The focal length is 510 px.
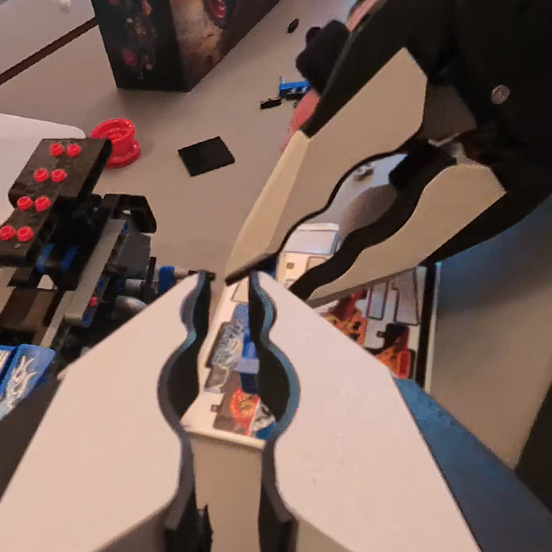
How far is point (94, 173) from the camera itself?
0.211 m

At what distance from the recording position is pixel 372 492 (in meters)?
0.071

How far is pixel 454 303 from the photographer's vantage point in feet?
0.843

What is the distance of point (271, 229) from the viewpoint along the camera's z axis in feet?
0.643

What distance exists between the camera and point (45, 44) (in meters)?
0.530

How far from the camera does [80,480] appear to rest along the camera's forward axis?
69 mm

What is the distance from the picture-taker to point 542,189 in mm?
205
